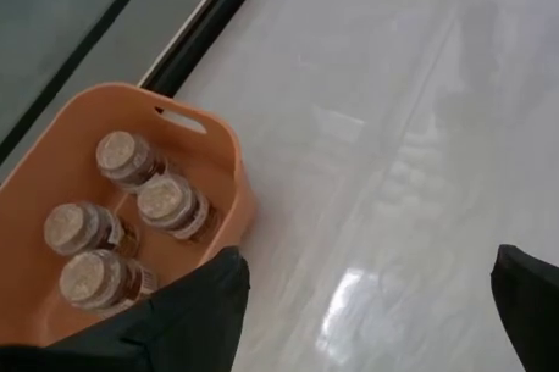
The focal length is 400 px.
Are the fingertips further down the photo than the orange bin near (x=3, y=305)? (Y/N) N.
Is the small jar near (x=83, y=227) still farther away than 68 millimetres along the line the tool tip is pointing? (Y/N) Y.
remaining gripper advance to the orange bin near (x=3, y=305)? Still 137 millimetres.
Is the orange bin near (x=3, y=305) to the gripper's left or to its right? My answer: left.
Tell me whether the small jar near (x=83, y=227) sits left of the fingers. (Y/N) Y.
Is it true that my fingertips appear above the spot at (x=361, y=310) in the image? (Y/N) Y.
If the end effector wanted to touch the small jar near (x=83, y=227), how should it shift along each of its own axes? It's 177 millimetres left, 52 millimetres down and 142 millimetres forward.
